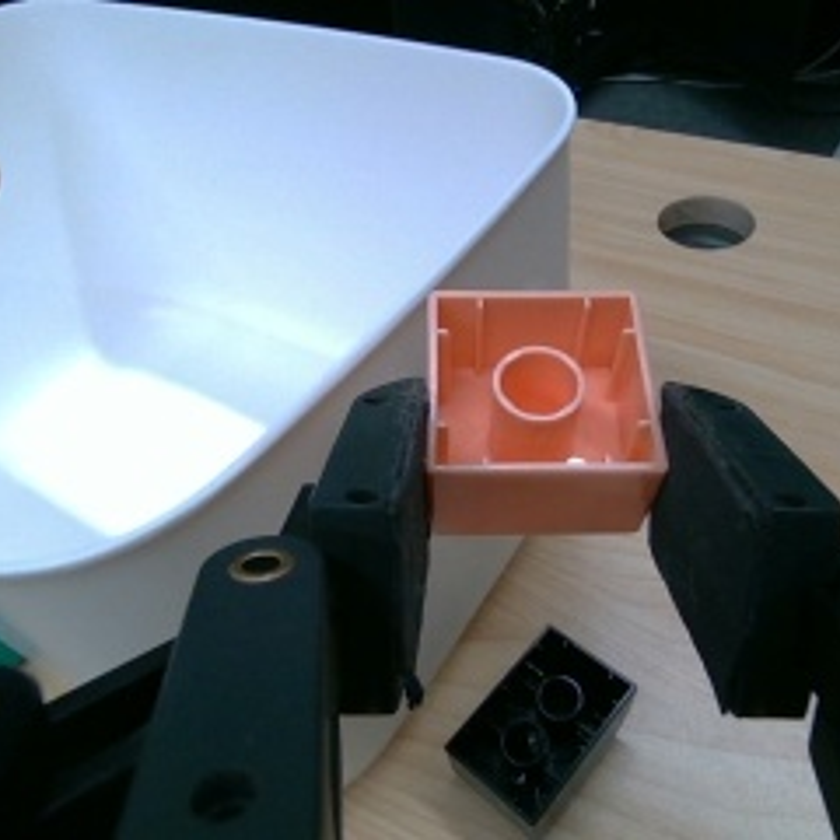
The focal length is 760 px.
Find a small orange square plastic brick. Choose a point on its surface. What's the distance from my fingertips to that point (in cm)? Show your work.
Where the fingertips would meet: pixel (542, 464), depth ~ 11.2 cm
Small orange square plastic brick: pixel (558, 428), depth ~ 10.4 cm
Forward = object depth - fingertip depth = 10.4 - 11.2 = -0.8 cm
Right of the fingertips ~ 0.2 cm
Down from the fingertips ~ -0.5 cm
Straight-line distance = sqrt(forward**2 + right**2 + down**2) = sqrt((-0.8)**2 + 0.2**2 + (-0.5)**2) = 1.0 cm
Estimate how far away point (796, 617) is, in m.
0.076
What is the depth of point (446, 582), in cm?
21.1
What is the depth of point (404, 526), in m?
0.077
